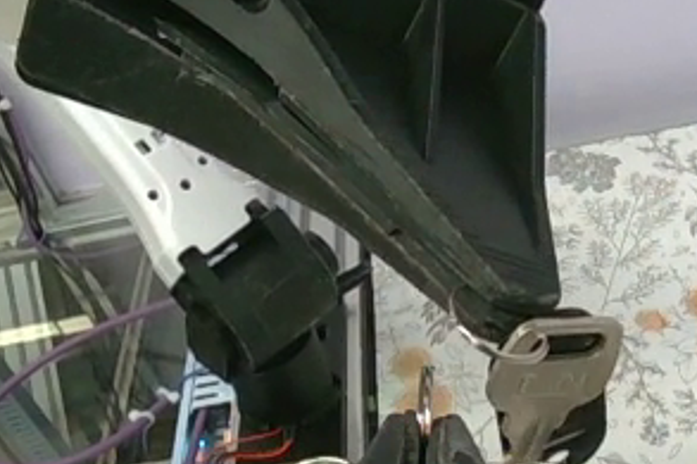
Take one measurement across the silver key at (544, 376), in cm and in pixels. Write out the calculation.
Physical span ≈ 2.7 cm
Edge pixels: (502, 424), (599, 316)
Span in pixels = √((599 − 502)² + (424 − 316)²) = 145 px
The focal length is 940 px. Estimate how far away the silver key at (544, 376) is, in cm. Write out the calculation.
Distance = focal length × physical span / span in pixels = 940 × 2.7 / 145 = 17.5 cm
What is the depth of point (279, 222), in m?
0.520
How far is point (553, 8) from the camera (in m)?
0.759
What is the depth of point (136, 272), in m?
0.786
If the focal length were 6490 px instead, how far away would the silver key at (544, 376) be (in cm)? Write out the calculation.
Distance = focal length × physical span / span in pixels = 6490 × 2.7 / 145 = 120.8 cm
